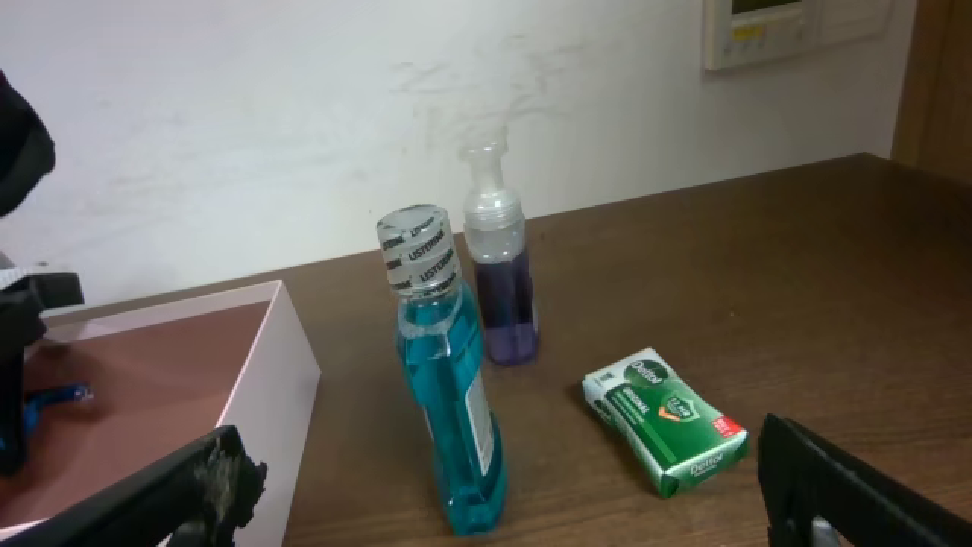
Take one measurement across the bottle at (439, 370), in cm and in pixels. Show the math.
Physical size ≈ 3.5 cm
Opposite edges: (406, 377), (481, 363)
Size in the image = √((481 - 406)² + (377 - 363)²) = 76 px
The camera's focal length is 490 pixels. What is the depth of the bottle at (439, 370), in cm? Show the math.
Depth = focal length · physical size / size in the image = 490 · 3.5 / 76 = 22.6 cm
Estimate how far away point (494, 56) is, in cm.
53.6
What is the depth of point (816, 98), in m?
0.58
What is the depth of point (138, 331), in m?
0.38
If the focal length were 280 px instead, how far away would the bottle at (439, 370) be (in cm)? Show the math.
Depth = focal length · physical size / size in the image = 280 · 3.5 / 76 = 12.9 cm
